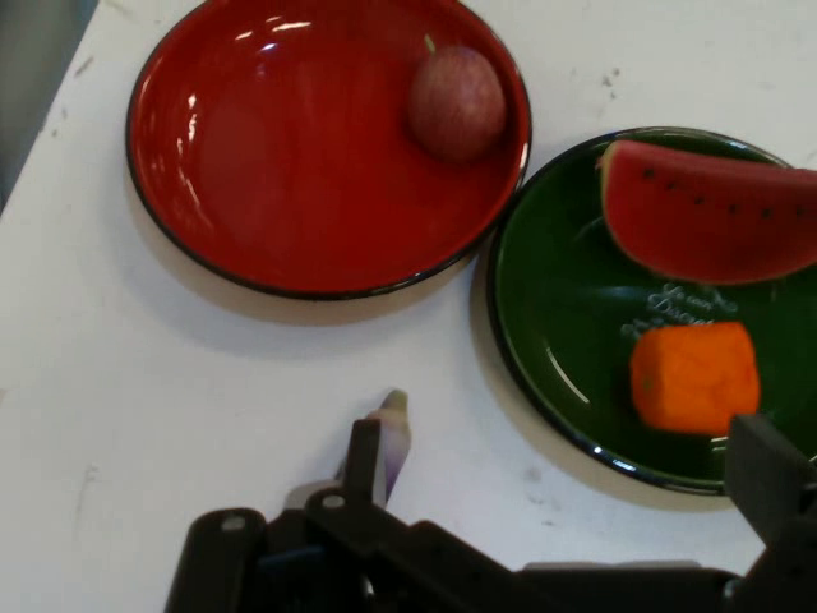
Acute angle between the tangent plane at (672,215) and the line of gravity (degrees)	21
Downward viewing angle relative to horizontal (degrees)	65
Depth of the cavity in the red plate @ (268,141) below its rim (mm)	35
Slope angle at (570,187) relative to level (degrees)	55
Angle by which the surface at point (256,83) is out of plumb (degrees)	81
